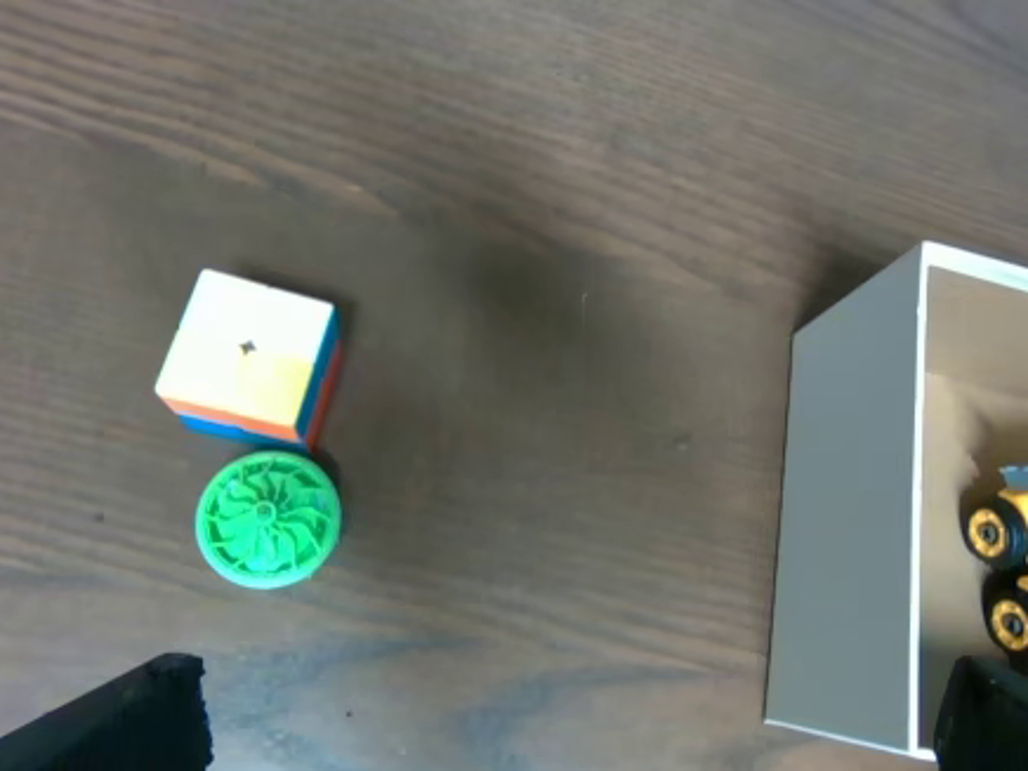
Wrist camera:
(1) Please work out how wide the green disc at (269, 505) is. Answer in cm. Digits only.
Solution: 5.1
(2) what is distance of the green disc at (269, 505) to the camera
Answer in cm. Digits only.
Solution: 28.5
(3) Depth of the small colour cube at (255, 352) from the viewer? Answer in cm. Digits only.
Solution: 27.5
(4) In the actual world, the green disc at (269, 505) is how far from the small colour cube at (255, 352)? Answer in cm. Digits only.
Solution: 5.7
